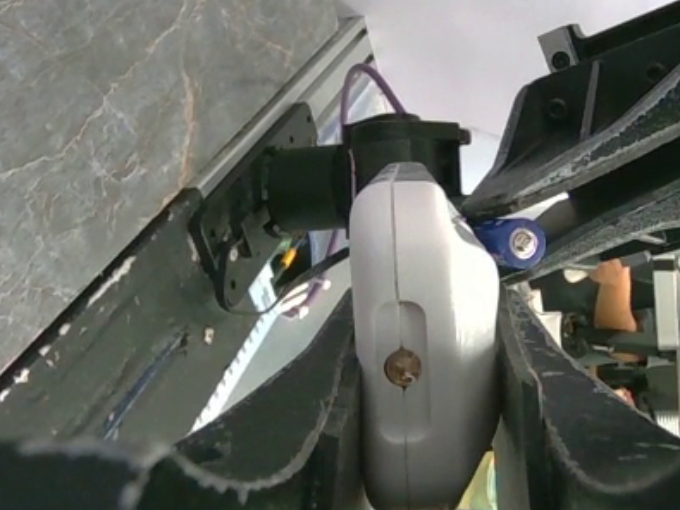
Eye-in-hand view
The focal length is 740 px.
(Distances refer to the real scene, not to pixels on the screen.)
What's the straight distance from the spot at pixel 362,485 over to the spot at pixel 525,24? 71.0 cm.
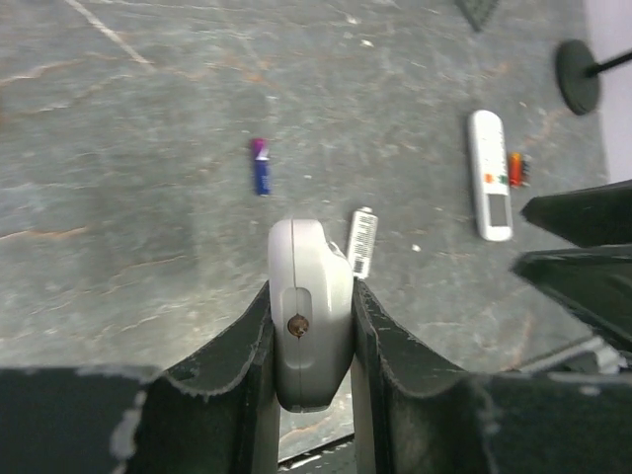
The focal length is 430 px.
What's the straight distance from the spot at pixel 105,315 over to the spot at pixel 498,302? 40.6 cm.
